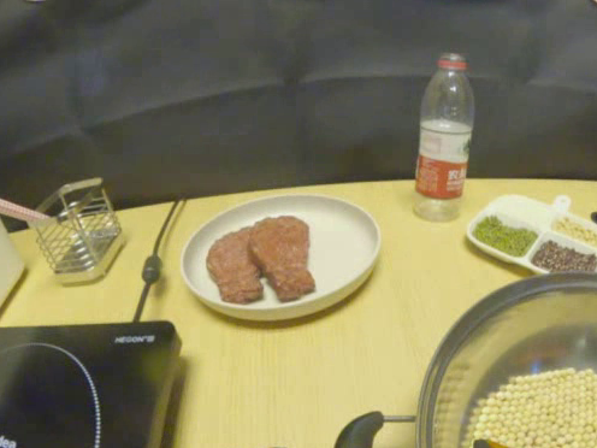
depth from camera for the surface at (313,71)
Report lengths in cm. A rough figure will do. 46 centimeters
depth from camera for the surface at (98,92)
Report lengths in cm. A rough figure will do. 45 centimeters
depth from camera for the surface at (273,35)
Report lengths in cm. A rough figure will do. 44 centimeters
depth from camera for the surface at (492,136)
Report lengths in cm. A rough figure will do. 50 centimeters
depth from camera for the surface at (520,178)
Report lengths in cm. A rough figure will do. 52 centimeters
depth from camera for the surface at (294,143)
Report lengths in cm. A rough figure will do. 52 centimeters
